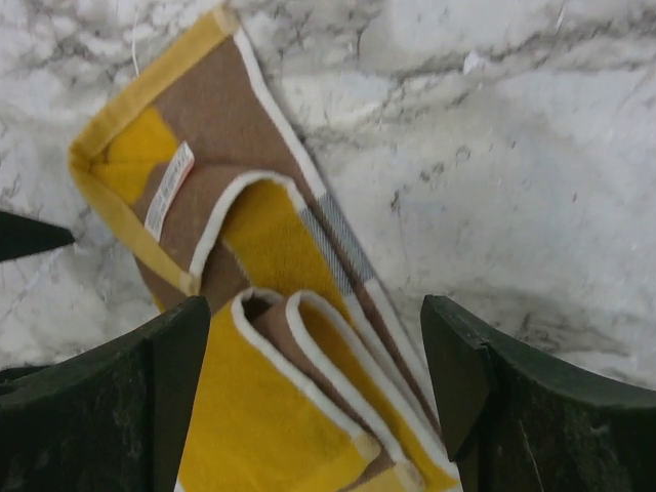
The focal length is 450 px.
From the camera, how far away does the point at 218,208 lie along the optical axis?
0.697 ft

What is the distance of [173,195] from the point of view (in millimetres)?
226

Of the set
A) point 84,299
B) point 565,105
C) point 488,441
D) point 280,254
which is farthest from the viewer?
point 84,299

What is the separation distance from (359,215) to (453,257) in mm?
48

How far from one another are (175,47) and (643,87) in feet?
0.724

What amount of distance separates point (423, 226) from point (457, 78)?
0.064m

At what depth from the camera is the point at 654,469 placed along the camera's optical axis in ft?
0.156

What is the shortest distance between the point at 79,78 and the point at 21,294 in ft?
0.581

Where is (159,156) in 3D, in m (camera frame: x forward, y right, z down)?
(0.252, -0.095, -0.051)

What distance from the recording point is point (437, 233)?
0.644 feet

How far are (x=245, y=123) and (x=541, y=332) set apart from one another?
0.169 meters

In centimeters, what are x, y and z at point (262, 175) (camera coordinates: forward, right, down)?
(21.1, -3.1, -3.3)

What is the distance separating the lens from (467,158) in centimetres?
18.6

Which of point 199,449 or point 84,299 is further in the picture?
point 84,299

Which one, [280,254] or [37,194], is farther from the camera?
[37,194]

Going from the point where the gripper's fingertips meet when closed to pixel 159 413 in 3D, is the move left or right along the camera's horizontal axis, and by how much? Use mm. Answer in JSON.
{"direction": "left", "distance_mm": 36}

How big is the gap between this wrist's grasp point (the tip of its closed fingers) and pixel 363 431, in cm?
7.6

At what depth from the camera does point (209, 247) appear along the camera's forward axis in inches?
8.63

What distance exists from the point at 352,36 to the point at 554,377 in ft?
0.572

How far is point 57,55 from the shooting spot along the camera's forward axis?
0.291 meters

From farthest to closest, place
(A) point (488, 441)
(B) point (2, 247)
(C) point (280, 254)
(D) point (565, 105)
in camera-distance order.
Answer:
(B) point (2, 247)
(C) point (280, 254)
(D) point (565, 105)
(A) point (488, 441)

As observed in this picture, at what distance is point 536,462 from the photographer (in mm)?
68

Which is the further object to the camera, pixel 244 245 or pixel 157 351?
pixel 244 245

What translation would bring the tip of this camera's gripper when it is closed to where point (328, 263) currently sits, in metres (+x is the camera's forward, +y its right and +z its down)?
(0.066, 0.004, -0.011)

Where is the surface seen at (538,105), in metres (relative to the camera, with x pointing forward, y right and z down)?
(0.172, 0.083, -0.055)

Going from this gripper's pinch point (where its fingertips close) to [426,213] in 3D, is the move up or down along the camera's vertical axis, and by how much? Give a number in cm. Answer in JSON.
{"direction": "up", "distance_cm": 3.4}

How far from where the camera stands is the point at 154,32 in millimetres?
253
